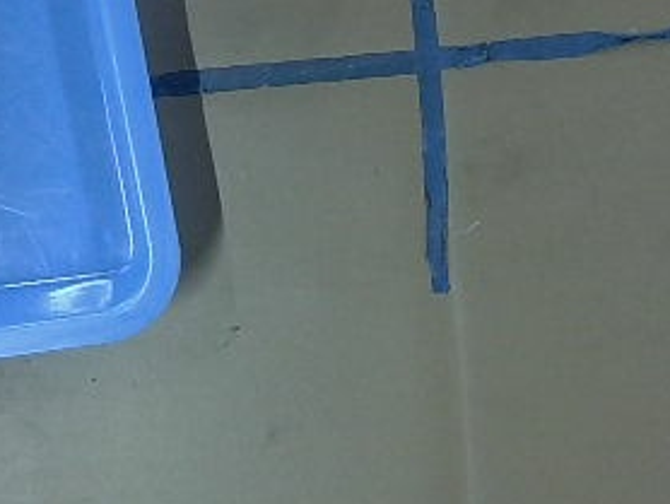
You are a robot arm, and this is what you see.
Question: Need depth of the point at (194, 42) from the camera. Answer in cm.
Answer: Roughly 47.0 cm.

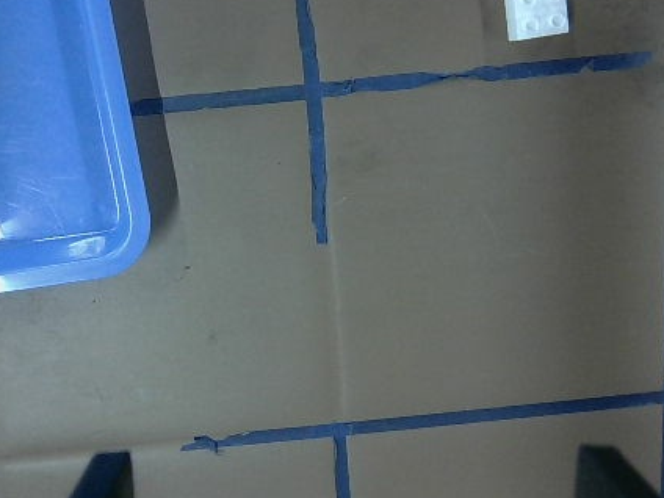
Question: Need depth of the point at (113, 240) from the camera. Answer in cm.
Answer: Roughly 46.5 cm.

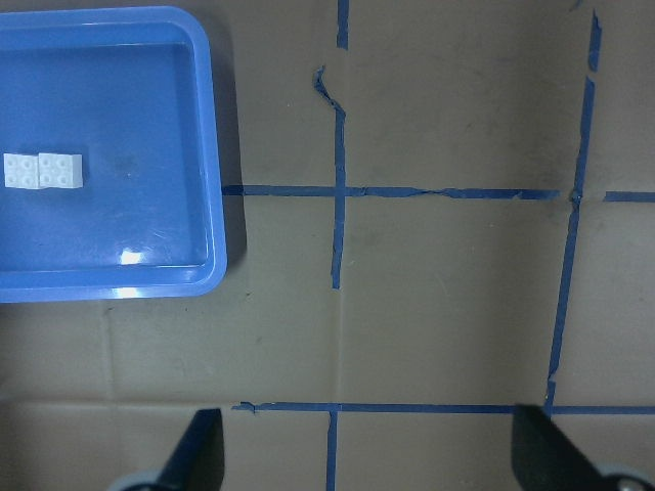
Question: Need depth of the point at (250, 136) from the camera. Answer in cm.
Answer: Roughly 46.3 cm.

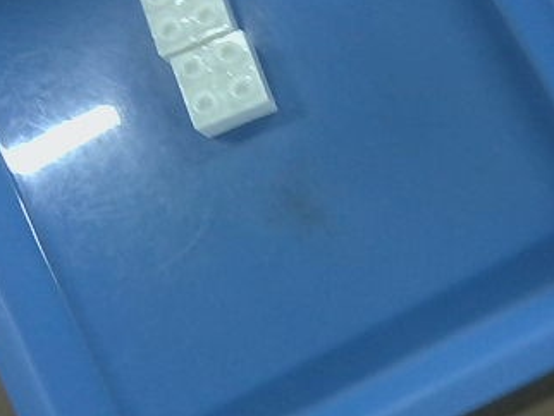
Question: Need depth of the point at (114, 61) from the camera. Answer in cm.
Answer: Roughly 35.3 cm.

